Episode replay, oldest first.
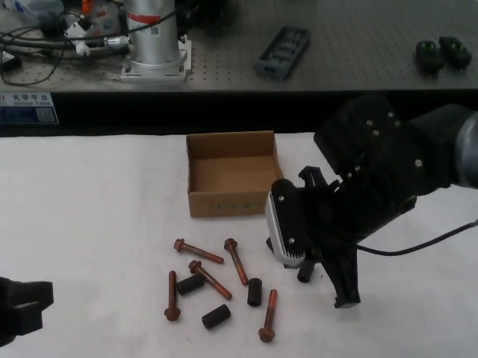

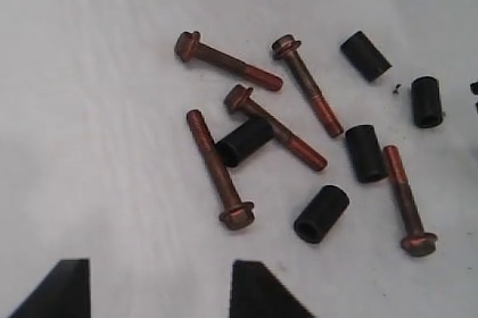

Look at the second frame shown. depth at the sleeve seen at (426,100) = 15.7 inches.
